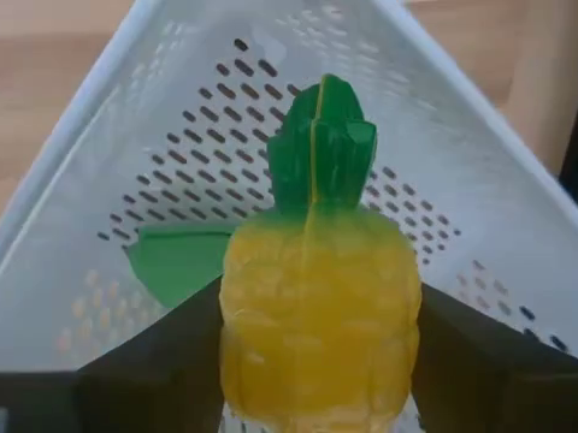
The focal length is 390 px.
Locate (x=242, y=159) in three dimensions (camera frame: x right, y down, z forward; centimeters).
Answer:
(-1.9, -2.3, 15.9)

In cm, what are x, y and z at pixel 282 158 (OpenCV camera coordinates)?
(-0.2, -1.3, 8.5)

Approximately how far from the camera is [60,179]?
0.153m

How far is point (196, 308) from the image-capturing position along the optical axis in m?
0.080

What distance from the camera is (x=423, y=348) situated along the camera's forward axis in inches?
3.33

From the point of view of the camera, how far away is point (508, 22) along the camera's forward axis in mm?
161

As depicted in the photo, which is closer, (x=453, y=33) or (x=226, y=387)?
(x=226, y=387)

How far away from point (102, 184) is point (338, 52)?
0.349 feet

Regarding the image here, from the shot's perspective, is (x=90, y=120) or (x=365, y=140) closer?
(x=365, y=140)

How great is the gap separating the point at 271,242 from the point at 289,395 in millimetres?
29

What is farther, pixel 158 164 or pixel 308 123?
pixel 158 164

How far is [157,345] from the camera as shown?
0.064 m

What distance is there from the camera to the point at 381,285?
0.073 metres

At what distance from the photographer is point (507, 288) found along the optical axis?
0.172 m

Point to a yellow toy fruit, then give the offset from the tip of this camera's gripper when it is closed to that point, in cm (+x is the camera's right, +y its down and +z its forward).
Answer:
(318, 306), offset (-0.2, -0.3, -3.8)

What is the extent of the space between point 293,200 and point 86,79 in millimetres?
102

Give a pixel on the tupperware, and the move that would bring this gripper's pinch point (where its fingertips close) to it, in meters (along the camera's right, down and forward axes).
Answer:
(476,229), offset (0.077, -0.013, 0.069)

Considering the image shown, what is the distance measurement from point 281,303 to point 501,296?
14.0 cm

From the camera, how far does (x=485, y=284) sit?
0.178 m
